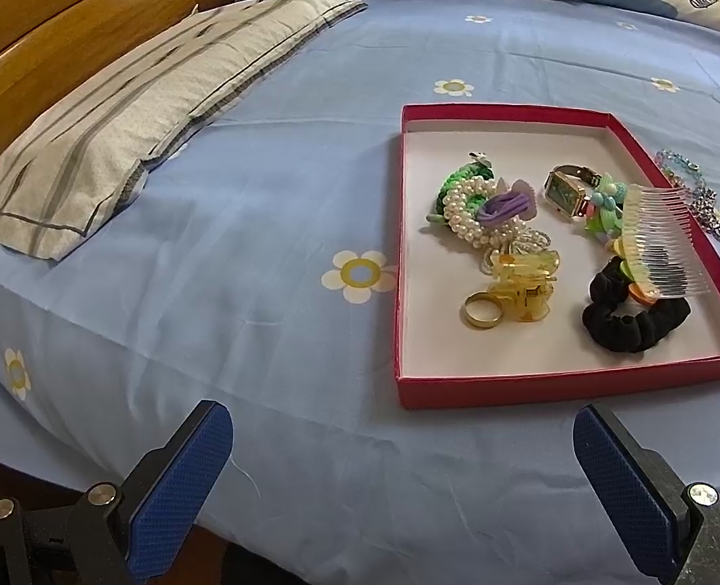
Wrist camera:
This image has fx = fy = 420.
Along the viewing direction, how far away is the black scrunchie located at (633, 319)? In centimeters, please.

18.8 cm

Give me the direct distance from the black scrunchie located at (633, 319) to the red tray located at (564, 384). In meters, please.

0.059 m

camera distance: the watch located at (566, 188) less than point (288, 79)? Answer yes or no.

yes

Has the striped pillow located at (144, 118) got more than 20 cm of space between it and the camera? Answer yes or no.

yes

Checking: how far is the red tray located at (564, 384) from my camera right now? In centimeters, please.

17.5 cm

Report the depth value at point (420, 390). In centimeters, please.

18.5 cm

